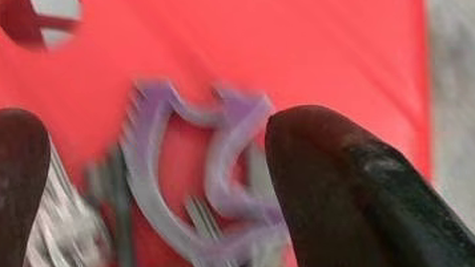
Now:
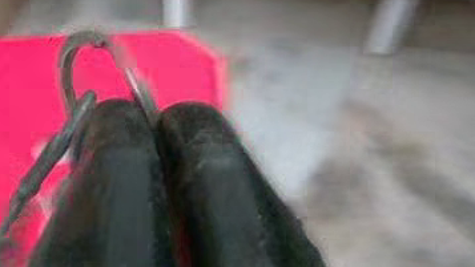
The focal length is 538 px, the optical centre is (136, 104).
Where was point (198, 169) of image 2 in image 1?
on the gripper
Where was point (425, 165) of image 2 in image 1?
out of view
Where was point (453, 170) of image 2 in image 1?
out of view
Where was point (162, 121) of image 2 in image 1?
on the gripper
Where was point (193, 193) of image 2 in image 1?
on the gripper
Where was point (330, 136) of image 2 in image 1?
out of view
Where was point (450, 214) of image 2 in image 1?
out of view
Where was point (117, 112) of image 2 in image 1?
on the gripper
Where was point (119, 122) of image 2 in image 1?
on the gripper
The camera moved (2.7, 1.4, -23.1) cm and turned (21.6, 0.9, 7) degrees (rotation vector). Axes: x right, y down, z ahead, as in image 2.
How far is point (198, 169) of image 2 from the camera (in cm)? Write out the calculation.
Match in image 1: it moves with the camera, so can't triangulate
Depth by eye ~ 6.8 cm
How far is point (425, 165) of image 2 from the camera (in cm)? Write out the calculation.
Match in image 1: out of view, so can't triangulate
Depth by eye ~ 87.8 cm
